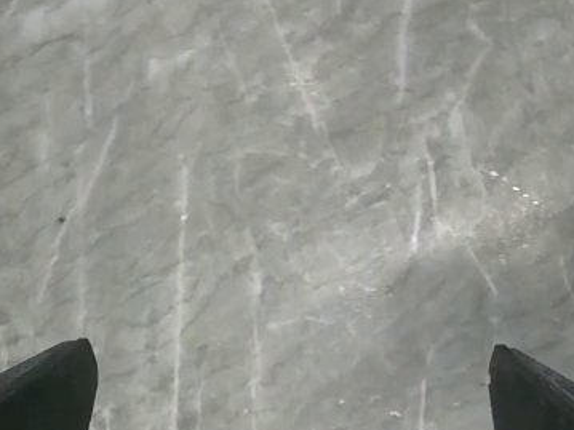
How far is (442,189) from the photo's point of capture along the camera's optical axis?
25.2 centimetres

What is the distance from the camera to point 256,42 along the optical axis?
282 mm

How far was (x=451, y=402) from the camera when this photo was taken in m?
0.25

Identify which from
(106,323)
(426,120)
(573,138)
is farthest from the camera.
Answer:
(106,323)

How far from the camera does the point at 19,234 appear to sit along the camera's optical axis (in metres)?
0.33

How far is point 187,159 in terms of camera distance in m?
0.29

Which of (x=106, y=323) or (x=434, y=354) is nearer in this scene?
(x=434, y=354)

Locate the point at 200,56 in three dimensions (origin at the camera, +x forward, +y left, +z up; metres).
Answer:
(0.291, 0.035, 0.064)

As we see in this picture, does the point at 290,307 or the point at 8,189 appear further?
the point at 8,189

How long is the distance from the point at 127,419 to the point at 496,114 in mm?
202

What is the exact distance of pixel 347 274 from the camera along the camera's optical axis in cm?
26.5

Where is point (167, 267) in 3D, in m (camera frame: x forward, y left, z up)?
(0.297, 0.051, -0.023)

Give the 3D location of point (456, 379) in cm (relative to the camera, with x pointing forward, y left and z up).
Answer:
(24.8, -6.3, -6.1)

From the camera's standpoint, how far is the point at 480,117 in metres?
0.25

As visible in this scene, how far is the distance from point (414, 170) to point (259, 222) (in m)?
0.07

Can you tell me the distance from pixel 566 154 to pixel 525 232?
3.0cm

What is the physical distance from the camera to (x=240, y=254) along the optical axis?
0.28 metres

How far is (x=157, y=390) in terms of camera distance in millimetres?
298

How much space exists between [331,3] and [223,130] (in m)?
0.07

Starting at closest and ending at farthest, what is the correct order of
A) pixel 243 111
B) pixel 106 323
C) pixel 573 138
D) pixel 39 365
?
pixel 39 365, pixel 573 138, pixel 243 111, pixel 106 323

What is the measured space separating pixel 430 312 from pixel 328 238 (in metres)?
0.05

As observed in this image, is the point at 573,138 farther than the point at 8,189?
No
